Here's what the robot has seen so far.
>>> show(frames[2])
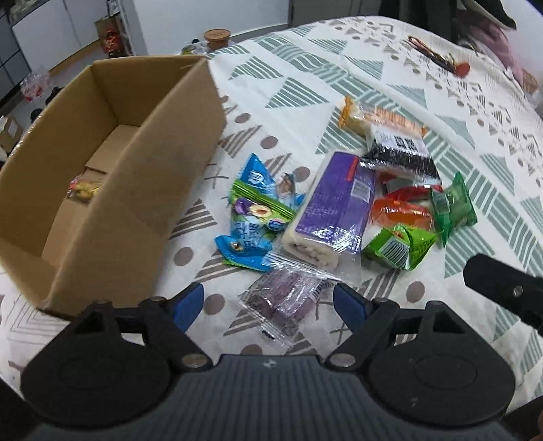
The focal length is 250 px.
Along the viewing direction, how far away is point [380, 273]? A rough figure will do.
17 centimetres
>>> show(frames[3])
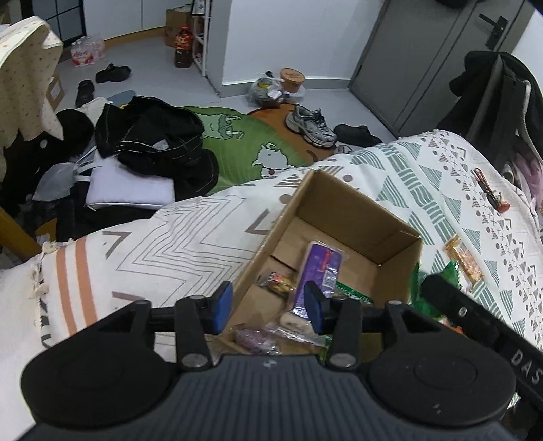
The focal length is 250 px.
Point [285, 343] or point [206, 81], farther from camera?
point [206, 81]
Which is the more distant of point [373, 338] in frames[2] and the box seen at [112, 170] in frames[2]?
the box seen at [112, 170] in frames[2]
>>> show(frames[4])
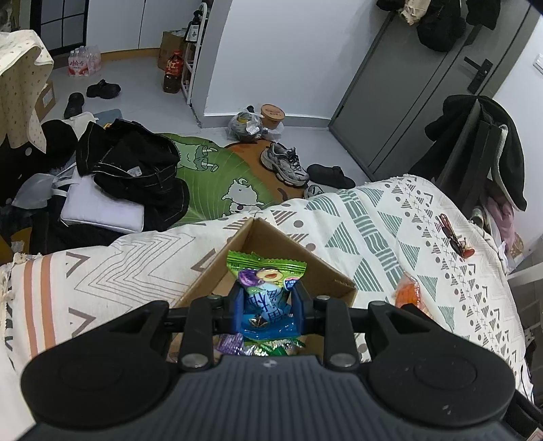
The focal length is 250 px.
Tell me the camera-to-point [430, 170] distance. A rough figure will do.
80 centimetres
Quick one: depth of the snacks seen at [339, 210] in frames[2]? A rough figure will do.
16 centimetres
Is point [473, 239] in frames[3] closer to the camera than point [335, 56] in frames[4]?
yep
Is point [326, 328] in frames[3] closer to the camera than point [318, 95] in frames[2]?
yep
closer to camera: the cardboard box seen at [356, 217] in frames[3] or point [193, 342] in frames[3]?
point [193, 342] in frames[3]
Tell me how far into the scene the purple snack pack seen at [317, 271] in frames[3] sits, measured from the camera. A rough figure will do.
26 centimetres
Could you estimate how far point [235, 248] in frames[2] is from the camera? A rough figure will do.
17 centimetres
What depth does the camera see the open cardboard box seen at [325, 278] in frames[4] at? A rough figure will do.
29 centimetres
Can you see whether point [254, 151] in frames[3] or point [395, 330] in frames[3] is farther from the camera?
point [254, 151] in frames[3]
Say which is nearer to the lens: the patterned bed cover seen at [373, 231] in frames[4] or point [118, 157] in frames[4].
the patterned bed cover seen at [373, 231] in frames[4]
